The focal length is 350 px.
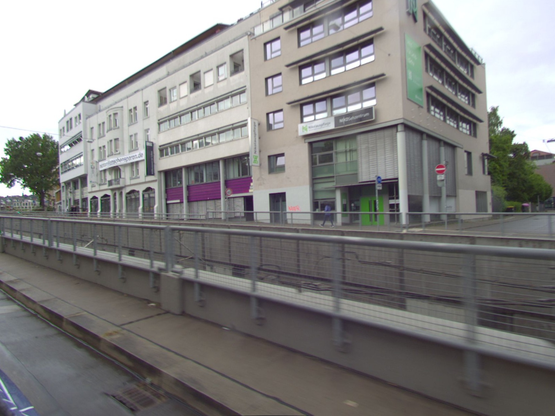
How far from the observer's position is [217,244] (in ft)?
53.9

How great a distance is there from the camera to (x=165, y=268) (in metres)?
19.4

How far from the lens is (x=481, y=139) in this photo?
1496 inches

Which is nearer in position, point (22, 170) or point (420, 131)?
point (420, 131)

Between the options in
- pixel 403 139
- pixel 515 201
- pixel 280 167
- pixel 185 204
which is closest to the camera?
pixel 403 139

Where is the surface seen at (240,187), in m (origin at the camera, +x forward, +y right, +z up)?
(33.18, -3.52, 1.93)

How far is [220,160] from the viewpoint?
1349 inches

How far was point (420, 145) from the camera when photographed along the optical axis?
1012 inches

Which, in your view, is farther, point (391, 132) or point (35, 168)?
point (35, 168)

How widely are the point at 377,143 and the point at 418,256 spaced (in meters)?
15.1

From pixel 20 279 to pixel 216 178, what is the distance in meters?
31.3

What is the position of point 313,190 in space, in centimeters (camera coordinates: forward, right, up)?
(2748, 287, 132)

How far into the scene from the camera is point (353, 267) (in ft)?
38.2

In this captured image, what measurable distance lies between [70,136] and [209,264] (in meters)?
55.8

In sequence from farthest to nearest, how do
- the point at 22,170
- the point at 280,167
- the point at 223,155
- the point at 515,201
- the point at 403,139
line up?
the point at 22,170
the point at 515,201
the point at 223,155
the point at 280,167
the point at 403,139

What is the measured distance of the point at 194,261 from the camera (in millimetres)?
17823

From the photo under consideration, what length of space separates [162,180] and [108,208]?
47.6ft

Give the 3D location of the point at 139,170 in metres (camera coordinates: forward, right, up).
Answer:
(43.83, -17.52, 4.59)

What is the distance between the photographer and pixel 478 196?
122ft

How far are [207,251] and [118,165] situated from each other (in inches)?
1383

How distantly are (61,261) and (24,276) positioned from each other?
78cm

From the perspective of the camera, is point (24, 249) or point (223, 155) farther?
point (223, 155)

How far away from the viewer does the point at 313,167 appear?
90.5 ft
